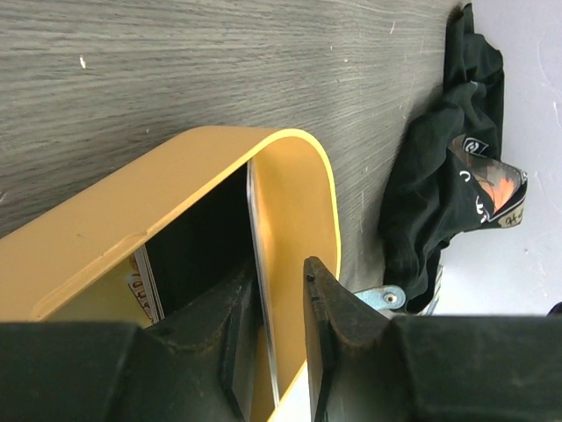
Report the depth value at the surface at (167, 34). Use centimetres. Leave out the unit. 12.6
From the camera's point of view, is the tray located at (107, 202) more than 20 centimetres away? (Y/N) N
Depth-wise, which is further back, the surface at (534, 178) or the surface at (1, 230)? surface at (534, 178)
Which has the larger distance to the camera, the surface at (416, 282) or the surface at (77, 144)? surface at (416, 282)
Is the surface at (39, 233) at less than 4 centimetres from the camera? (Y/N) N
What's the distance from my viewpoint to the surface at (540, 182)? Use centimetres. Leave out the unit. 58.5
